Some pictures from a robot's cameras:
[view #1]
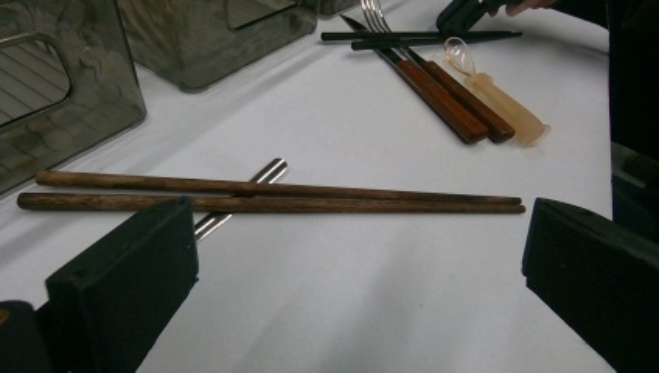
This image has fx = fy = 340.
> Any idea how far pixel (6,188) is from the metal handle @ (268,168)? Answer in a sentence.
The segment joining pixel (6,188) and the metal handle @ (268,168) has a length of 12 cm.
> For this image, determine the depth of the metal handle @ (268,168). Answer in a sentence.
In this image, the depth of the metal handle @ (268,168) is roughly 19 cm.
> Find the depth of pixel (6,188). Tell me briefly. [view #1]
The scene depth at pixel (6,188) is 15 cm.
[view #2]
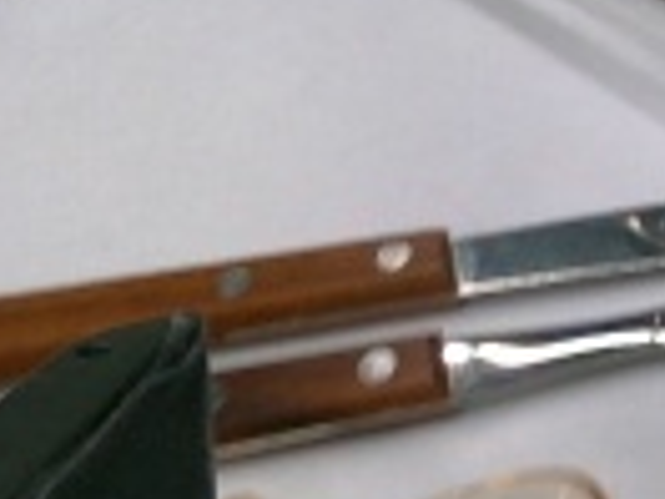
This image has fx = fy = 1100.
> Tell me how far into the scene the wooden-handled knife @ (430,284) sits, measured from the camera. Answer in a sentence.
Along the camera's viewing axis, the wooden-handled knife @ (430,284) is 18 cm out.
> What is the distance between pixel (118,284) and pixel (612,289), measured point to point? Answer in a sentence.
Measured in 3D, the distance from pixel (118,284) to pixel (612,289) is 8 cm.
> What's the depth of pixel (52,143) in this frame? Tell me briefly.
The distance from the camera to pixel (52,143) is 24 cm.
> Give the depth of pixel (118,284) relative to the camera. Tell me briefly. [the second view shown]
The range from the camera to pixel (118,284) is 19 cm.
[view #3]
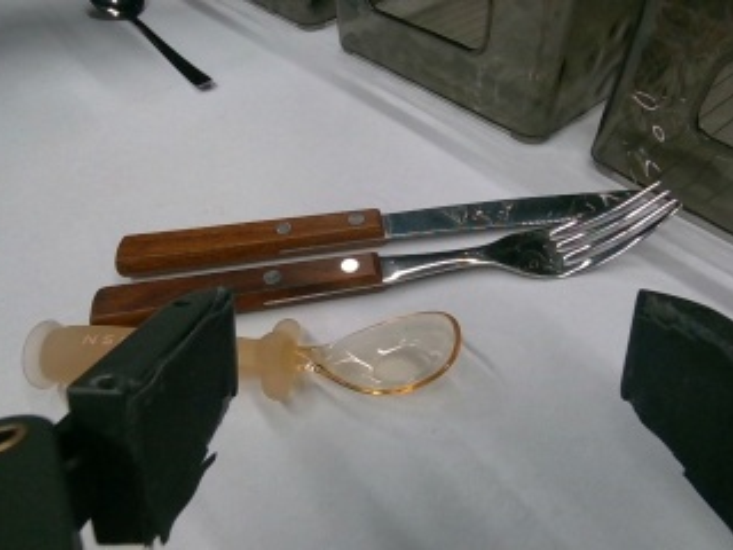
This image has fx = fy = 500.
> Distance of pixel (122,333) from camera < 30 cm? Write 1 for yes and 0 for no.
1
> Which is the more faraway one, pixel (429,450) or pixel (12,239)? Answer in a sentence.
Looking at pixel (429,450) and pixel (12,239), the one further back is pixel (12,239).
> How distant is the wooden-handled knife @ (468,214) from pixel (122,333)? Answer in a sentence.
Pixel (122,333) and the wooden-handled knife @ (468,214) sit about 13 cm from each other.
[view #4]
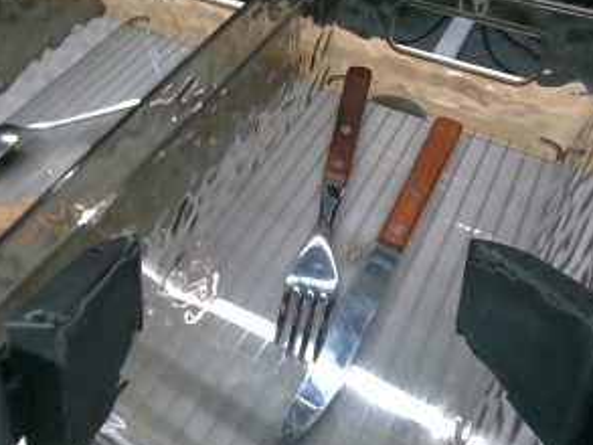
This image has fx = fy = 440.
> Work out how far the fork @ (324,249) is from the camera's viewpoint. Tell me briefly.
The camera is separated from the fork @ (324,249) by 23 cm.
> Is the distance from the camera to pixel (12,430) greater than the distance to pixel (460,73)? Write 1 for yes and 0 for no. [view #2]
0
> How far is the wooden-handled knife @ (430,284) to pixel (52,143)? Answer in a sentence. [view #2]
The distance from the wooden-handled knife @ (430,284) to pixel (52,143) is 10 cm.
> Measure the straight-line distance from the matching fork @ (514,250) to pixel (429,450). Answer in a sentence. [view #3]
The Euclidean distance from the matching fork @ (514,250) to pixel (429,450) measures 8 cm.
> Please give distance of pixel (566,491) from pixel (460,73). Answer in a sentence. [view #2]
Pixel (460,73) lies at a distance from pixel (566,491) of about 11 cm.
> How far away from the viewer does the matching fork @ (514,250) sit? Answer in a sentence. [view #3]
Seen from the camera, the matching fork @ (514,250) lies at a depth of 18 cm.
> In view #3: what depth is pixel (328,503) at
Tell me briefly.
From the lens, pixel (328,503) is about 13 cm away.
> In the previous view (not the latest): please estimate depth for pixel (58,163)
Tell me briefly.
The camera's distance to pixel (58,163) comes out to 24 cm.
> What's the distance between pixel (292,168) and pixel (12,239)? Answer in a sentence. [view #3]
A string stretched from pixel (292,168) to pixel (12,239) would measure 12 cm.
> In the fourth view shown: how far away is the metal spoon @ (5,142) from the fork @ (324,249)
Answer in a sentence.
A straight line from the fork @ (324,249) to the metal spoon @ (5,142) would be 20 cm long.
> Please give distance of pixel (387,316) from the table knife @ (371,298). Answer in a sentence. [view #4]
The vector from pixel (387,316) to the table knife @ (371,298) has a length of 1 cm.
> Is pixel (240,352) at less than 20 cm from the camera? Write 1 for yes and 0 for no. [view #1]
1
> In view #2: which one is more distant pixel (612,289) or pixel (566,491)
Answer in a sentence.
Between pixel (612,289) and pixel (566,491), the object deeper in the scene is pixel (612,289).
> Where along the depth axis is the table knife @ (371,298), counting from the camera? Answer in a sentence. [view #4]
The image puts the table knife @ (371,298) at a depth of 21 cm.
